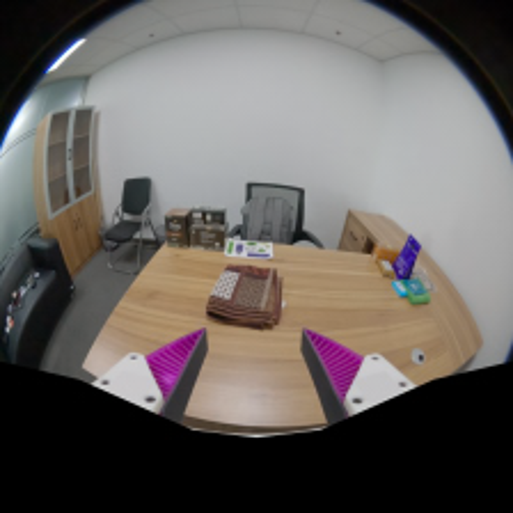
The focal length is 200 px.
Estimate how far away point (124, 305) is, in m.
0.494
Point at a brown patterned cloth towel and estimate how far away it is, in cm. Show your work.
Location: (250, 296)
Opposite edges: (209, 296), (280, 296)
Size in pixels = 280 - 209 = 71 px
Physical size ≈ 20.2 cm
Depth = focal length * physical size / size in pixels = 200 * 20.2 / 71 = 56.9 cm
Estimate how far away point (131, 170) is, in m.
1.692
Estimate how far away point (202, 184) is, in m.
1.810
